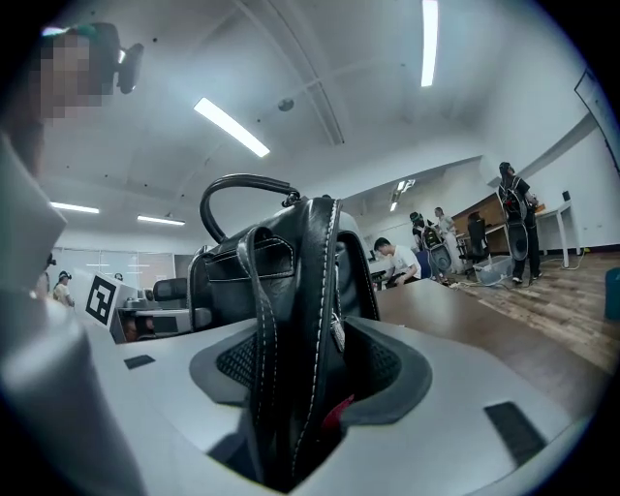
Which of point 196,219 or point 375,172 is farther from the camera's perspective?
point 196,219

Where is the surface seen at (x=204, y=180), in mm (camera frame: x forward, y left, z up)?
(3089, 2651, 1652)

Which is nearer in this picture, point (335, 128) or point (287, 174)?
point (335, 128)

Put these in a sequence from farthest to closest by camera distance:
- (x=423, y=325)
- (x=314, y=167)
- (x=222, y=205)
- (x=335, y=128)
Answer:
(x=222, y=205), (x=314, y=167), (x=335, y=128), (x=423, y=325)

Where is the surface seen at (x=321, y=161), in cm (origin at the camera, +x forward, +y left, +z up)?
(301.0, -27.1, 188.8)

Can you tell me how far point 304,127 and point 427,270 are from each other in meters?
3.310

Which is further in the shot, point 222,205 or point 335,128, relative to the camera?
point 222,205

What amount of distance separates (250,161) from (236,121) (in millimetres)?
1755

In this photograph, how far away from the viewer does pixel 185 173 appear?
263.2cm

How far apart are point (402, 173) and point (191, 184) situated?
16.026 ft

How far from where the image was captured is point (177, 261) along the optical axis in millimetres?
4480

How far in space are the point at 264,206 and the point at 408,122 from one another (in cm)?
389.7

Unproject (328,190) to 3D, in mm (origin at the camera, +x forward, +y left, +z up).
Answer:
(2972, -420, 1168)

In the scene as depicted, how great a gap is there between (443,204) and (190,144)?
22.433 feet

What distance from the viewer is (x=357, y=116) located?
7.245ft

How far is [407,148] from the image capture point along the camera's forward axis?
7.554 feet

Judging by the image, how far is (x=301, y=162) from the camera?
315.3 centimetres

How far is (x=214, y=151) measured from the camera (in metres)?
2.401

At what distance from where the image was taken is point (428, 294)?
530 mm

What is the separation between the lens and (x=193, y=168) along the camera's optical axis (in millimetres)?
2575

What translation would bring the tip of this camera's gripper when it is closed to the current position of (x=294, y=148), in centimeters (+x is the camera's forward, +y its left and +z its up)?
(281.3, 32.9, 222.1)

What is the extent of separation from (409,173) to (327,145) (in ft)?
6.002

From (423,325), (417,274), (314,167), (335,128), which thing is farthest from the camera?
(314,167)

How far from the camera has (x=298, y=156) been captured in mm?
3148

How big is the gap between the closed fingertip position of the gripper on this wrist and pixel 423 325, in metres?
0.448

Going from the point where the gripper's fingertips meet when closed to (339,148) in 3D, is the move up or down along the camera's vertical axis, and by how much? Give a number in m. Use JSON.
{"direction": "up", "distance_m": 2.181}

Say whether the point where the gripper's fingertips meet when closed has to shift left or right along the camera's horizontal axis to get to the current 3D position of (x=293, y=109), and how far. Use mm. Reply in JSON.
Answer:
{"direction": "left", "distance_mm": 271}
